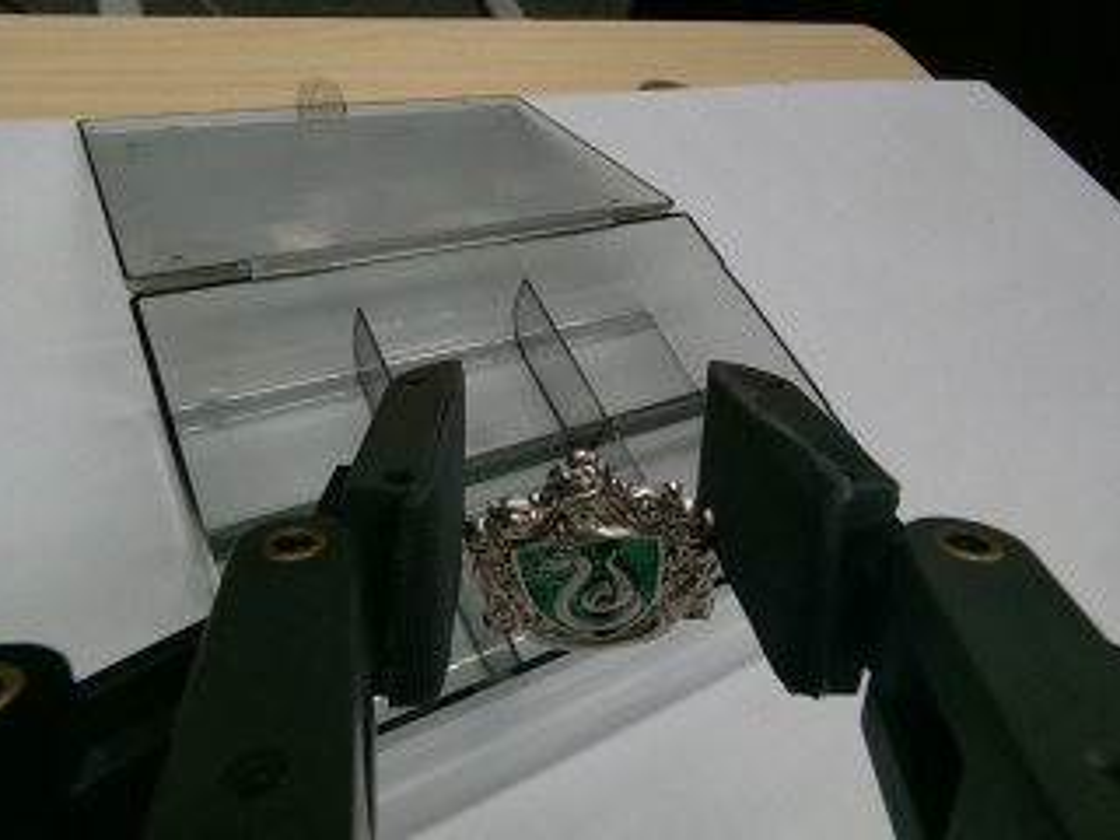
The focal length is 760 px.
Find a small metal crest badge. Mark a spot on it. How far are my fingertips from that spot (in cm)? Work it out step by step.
Where the fingertips would meet: at (601, 463), depth ≈ 11.2 cm
Small metal crest badge: at (596, 565), depth ≈ 9.9 cm
Ahead = object depth - fingertip depth = 9.9 - 11.2 = -1.3 cm
Right of the fingertips ≈ -0.2 cm
Down from the fingertips ≈ 1.3 cm
Total distance = sqrt(ahead^2 + right^2 + down^2) = sqrt((-1.3)^2 + (-0.2)^2 + 1.3^2) = 1.8 cm
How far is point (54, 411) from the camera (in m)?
0.215
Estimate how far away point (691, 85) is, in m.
0.444
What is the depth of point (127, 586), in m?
0.194
